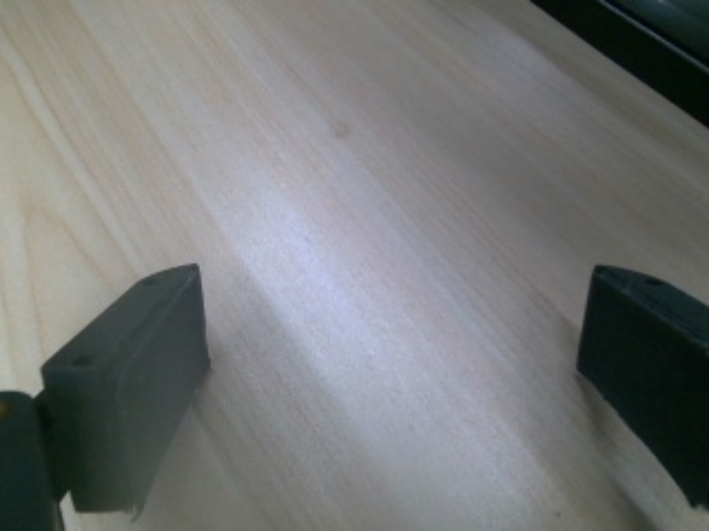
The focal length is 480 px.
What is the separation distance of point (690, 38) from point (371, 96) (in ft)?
0.293

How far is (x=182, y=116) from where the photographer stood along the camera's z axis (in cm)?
13.8

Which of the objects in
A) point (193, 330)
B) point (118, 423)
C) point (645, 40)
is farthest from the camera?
point (645, 40)

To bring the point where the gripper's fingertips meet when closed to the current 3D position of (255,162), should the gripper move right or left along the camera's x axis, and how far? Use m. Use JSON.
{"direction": "left", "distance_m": 0.034}

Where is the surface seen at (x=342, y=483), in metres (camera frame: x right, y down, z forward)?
(-0.002, 0.042, 0.091)

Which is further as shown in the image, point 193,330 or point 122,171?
point 122,171

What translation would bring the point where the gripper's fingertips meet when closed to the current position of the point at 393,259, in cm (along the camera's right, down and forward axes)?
(0.1, -0.8, 0.2)

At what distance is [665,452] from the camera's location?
70mm

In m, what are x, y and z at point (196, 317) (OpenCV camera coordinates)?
(-0.028, 0.009, 0.086)

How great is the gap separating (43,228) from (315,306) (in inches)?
2.87

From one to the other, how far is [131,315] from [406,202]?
0.238 ft

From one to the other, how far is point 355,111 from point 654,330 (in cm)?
9.6

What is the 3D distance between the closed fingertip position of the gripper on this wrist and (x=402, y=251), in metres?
0.011

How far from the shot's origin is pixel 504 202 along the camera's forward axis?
121 millimetres

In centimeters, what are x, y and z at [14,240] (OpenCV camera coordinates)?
(-8.5, -0.6, 11.8)

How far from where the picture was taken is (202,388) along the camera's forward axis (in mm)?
101

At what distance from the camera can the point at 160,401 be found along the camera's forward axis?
2.83 inches

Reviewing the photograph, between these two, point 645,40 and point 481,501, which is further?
point 645,40

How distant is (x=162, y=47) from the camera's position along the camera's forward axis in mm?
153

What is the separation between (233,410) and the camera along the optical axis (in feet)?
0.323

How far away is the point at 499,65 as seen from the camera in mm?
145

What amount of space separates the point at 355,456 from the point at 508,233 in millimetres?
63

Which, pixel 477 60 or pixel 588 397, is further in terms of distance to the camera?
pixel 477 60

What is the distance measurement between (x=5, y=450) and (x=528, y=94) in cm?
14.3

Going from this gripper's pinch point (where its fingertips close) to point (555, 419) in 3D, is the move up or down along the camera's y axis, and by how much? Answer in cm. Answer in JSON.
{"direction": "down", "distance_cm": 2.4}

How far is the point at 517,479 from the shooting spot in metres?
0.091

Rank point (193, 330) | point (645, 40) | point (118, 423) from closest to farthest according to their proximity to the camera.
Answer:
point (118, 423) → point (193, 330) → point (645, 40)
